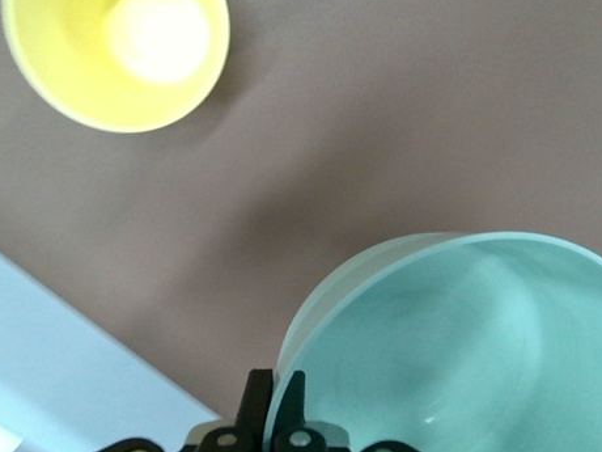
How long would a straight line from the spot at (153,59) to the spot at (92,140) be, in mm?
55 mm
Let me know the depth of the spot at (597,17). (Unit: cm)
27.4 cm
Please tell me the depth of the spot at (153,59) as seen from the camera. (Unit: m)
0.254 m
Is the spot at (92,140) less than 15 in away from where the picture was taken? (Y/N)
Y
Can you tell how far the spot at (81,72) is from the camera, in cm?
21.4 cm
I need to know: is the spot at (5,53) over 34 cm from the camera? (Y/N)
N
